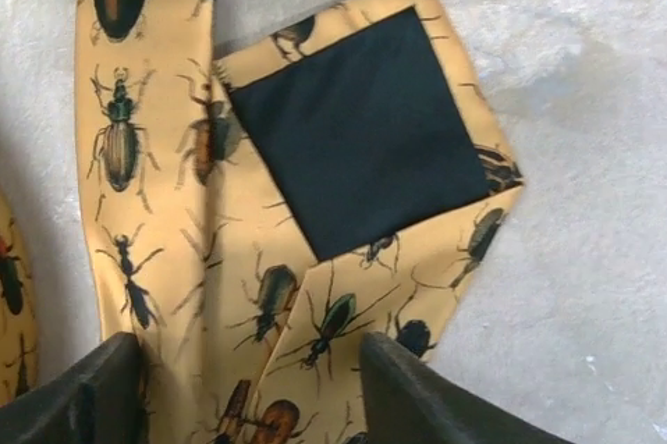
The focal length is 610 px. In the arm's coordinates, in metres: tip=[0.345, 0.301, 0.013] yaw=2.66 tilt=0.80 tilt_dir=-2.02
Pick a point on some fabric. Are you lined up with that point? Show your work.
Fabric: pixel (291, 231)
Spot straight below the gripper: (250, 343)
Offset right in the picture ≈ 0.010 m
Offset up in the picture ≈ 0.028 m
Picture right, in the arm's axes = (cos(yaw), sin(yaw)) = (cos(2.66), sin(2.66)) = (-0.886, 0.463)
Picture up, in the arm's axes = (-sin(yaw), cos(yaw)) = (-0.463, -0.886)
Move = offset right · picture right + offset up · picture up = 0.010 · (-0.886, 0.463) + 0.028 · (-0.463, -0.886) = (-0.022, -0.020) m
Goal = tip + move = (0.345, 0.301) + (-0.022, -0.020) = (0.323, 0.281) m
Length of the move = √((-0.022)² + (-0.020)²) = 0.030 m
Lined up (within 0.02 m)? 0.030 ≥ 0.02, so no
